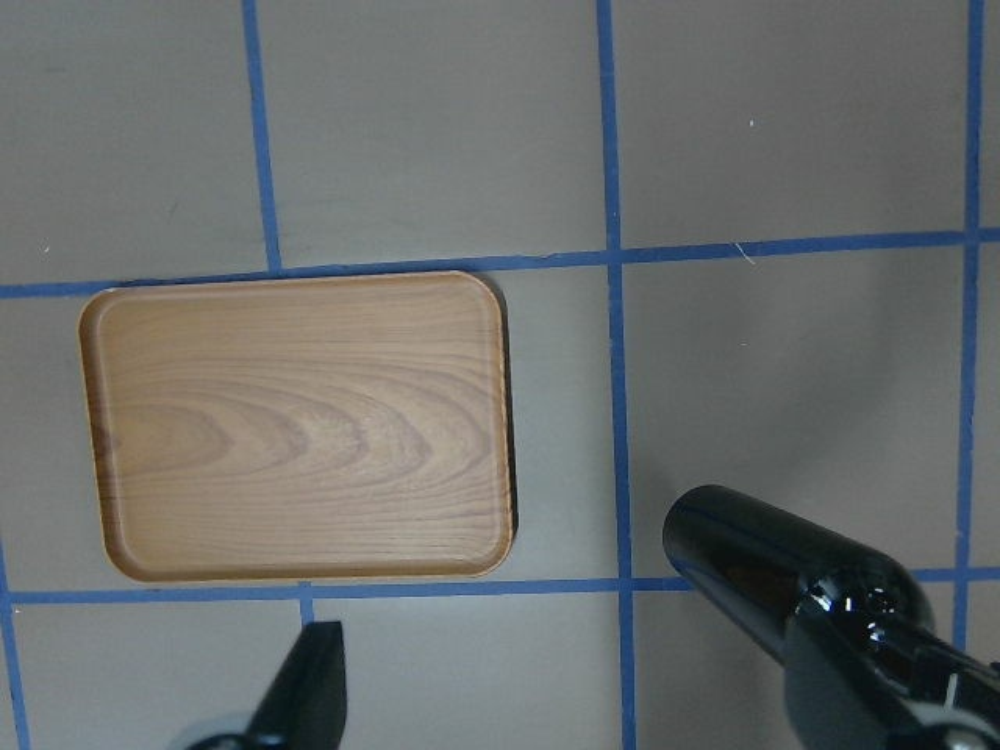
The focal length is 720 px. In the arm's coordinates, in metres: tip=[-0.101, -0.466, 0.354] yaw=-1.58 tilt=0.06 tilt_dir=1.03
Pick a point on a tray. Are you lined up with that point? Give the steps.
Tray: at (307, 428)
Spot straight below the gripper: (551, 414)
Error right in the picture ≈ -0.181 m
Error up in the picture ≈ -0.008 m
Picture right, in the arm's axes = (cos(yaw), sin(yaw)) = (cos(-1.58), sin(-1.58)) = (-0.009, -1.000)
Picture up, in the arm's axes = (-sin(yaw), cos(yaw)) = (1.000, -0.009)
Move = error right × picture right + error up × picture up = -0.181 × (-0.009, -1.000) + (-0.008) × (1.000, -0.009) = (-0.006, 0.181) m
Goal = tip + move = (-0.101, -0.466) + (-0.006, 0.181) = (-0.107, -0.285) m
Distance to move = √((-0.006)² + 0.181²) = 0.181 m
Lined up (within 0.02 m)? 0.181 ≥ 0.02, so no
